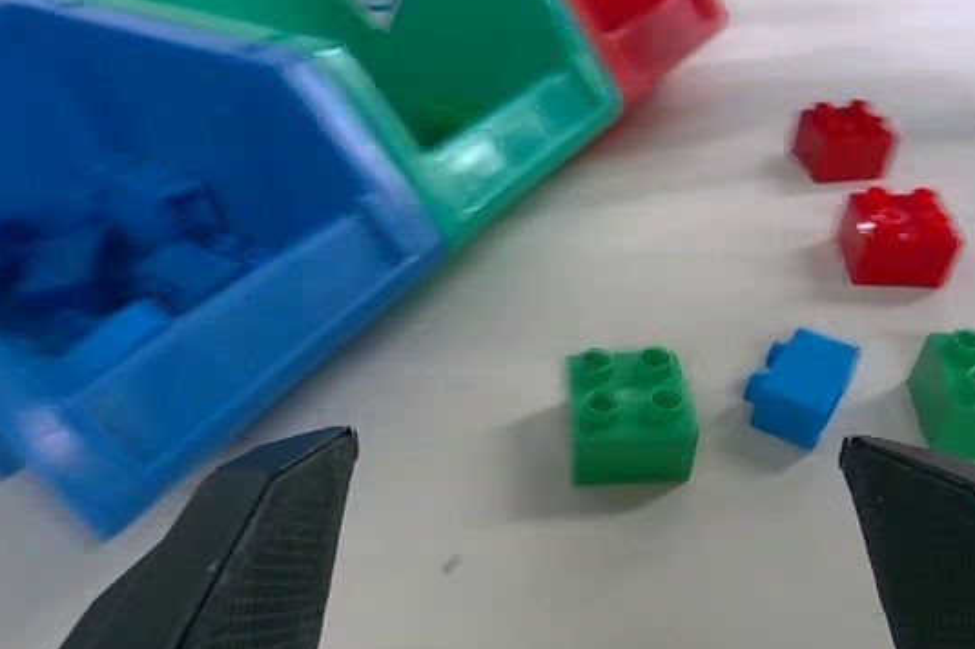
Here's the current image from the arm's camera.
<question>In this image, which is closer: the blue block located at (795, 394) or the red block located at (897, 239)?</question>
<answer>The blue block.</answer>
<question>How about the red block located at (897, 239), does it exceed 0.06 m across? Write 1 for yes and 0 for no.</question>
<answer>0</answer>
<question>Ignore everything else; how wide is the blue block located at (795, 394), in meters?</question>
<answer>Around 0.02 m.</answer>
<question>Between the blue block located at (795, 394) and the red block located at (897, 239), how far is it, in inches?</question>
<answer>Around 3 in.</answer>
